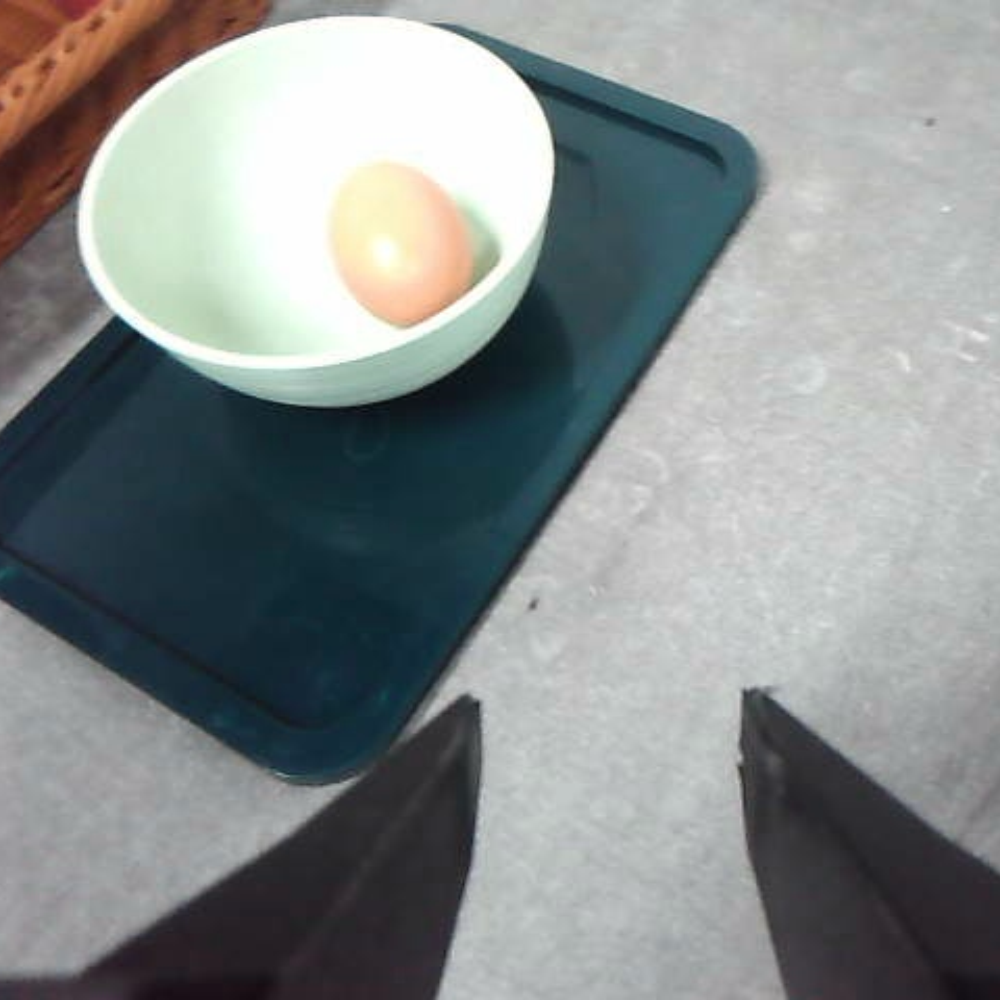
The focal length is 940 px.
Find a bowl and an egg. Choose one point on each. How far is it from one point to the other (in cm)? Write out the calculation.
Bowl: at (211, 182), depth ≈ 29.9 cm
Egg: at (403, 251), depth ≈ 27.8 cm
Difference in the image plane ≈ 7.0 cm
Depth difference = 29.9 - 27.8 = 2.1 cm
Total distance = √(difference in the image plane² + depth difference²) = √(7.0² + 2.1²) = 7.3 cm
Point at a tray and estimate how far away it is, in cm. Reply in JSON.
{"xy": [282, 567], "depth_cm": 27.6}
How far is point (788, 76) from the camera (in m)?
0.372
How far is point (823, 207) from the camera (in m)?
0.340
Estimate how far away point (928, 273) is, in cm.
32.6
